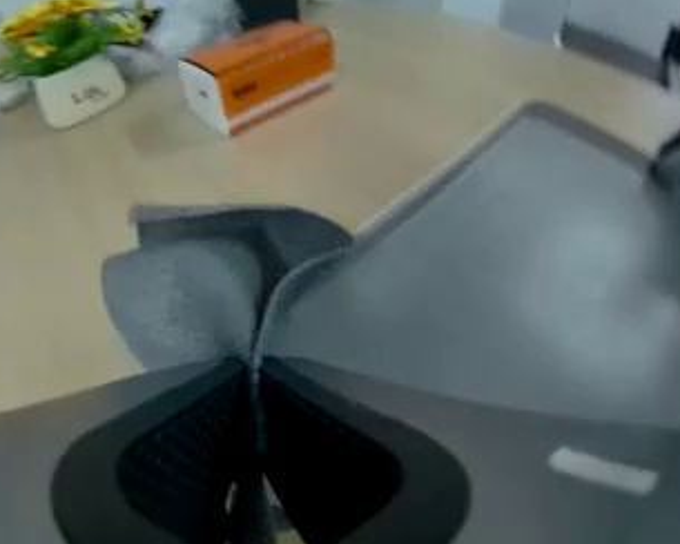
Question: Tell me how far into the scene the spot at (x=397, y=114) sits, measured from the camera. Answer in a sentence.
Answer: The camera is separated from the spot at (x=397, y=114) by 336 mm.

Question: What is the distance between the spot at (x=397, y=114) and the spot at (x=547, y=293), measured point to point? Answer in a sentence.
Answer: Taking depth into account, the spot at (x=397, y=114) and the spot at (x=547, y=293) are 231 mm apart.

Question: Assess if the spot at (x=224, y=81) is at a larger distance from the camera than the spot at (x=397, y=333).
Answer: Yep

